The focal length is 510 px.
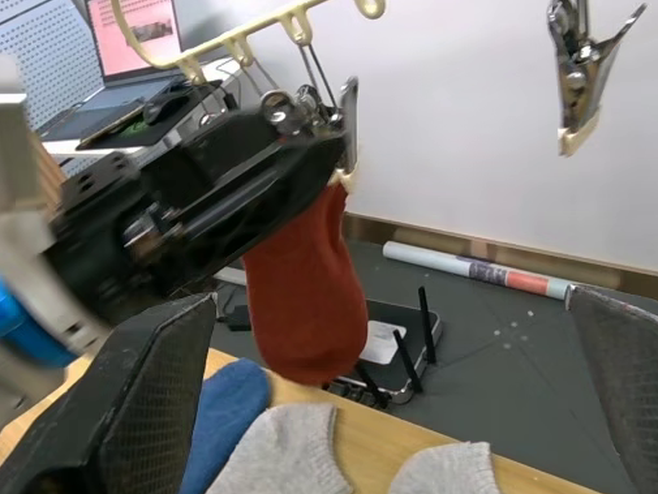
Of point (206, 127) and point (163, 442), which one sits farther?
point (206, 127)

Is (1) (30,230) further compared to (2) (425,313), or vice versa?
(2) (425,313)

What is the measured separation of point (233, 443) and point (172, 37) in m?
1.167

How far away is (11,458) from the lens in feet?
0.203

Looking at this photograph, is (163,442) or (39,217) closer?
(163,442)

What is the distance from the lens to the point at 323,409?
0.375m

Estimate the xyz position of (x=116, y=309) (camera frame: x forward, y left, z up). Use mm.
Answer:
(170, 70, -21)

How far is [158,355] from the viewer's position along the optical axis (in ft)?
0.248

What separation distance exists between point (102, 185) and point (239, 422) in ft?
0.880

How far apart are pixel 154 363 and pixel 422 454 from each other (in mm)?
291

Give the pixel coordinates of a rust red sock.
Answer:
(308, 283)

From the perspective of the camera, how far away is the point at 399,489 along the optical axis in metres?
0.315

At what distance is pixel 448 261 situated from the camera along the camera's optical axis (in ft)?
4.506

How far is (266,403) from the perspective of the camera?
15.80 inches

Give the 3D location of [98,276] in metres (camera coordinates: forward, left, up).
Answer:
(0.164, 0.073, -0.009)

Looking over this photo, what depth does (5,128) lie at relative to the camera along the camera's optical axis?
0.137 meters

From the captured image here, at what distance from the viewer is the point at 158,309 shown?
91mm

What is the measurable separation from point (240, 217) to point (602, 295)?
0.353 ft
